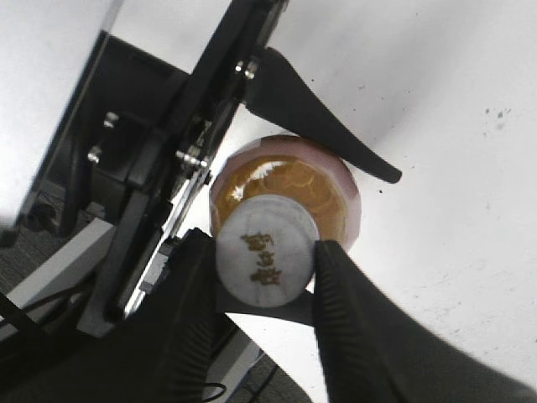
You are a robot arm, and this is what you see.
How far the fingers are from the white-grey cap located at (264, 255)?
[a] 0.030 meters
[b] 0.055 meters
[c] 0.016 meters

[c]

